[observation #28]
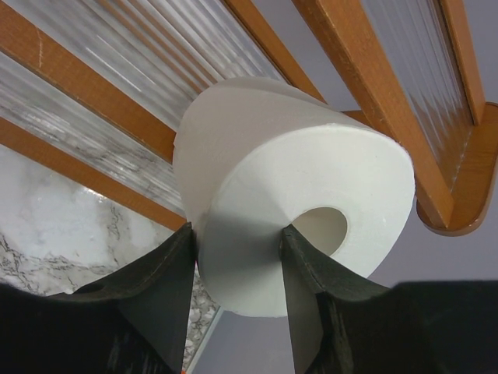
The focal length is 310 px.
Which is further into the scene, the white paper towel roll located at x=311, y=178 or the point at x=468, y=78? the point at x=468, y=78
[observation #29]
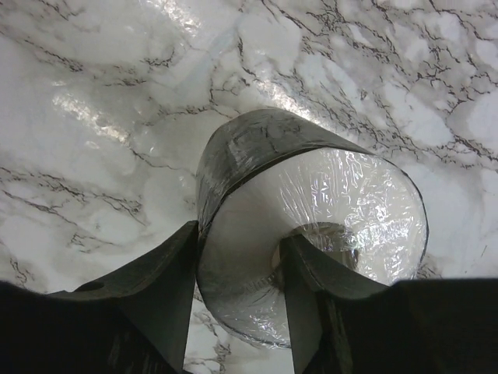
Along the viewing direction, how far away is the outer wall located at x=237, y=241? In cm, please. approximately 11.0cm
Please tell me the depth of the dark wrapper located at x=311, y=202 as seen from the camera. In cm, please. approximately 10.7cm
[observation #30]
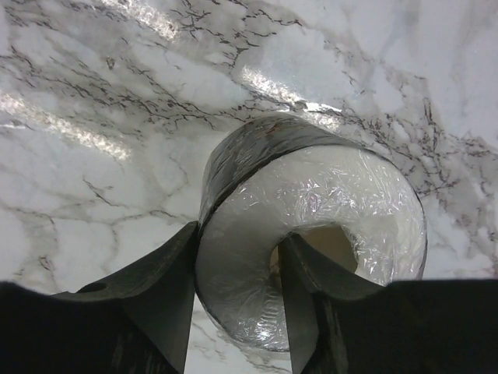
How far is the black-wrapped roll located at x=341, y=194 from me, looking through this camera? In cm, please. approximately 11.8cm
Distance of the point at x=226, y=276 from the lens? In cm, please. approximately 12.3cm
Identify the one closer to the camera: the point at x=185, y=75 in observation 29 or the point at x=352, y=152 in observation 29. the point at x=352, y=152 in observation 29
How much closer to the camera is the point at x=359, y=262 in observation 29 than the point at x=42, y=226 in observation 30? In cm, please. 9.3cm
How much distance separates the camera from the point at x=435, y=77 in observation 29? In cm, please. approximately 21.7cm
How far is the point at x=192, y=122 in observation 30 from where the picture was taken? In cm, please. approximately 20.2cm
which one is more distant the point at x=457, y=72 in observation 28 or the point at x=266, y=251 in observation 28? the point at x=457, y=72 in observation 28
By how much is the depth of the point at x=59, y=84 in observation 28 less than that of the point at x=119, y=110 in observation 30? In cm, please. 2.7cm
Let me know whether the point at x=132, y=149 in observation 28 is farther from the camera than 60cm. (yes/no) no
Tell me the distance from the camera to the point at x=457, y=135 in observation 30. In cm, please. approximately 23.1cm
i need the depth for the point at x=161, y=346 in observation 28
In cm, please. approximately 8.7cm
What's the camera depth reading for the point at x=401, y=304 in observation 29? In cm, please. approximately 3.7cm
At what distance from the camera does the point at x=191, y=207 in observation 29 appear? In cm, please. approximately 22.2cm
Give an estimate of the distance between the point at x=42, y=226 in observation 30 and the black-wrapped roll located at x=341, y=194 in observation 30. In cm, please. approximately 20.7cm
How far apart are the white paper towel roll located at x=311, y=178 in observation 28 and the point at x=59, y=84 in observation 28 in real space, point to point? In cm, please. approximately 14.7cm
